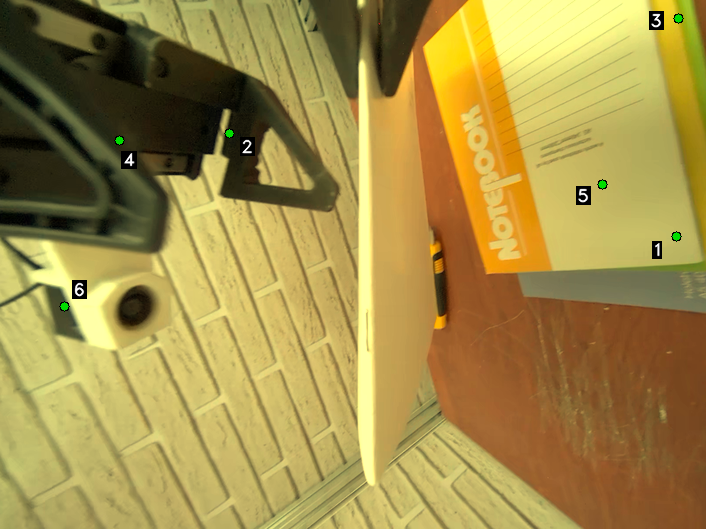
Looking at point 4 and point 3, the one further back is point 3.
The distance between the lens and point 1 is 16.1 centimetres.
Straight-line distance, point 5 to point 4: 24.5 centimetres.
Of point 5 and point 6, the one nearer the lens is point 6.
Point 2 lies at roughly 17.4 centimetres from the camera.
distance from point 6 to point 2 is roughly 11.3 centimetres
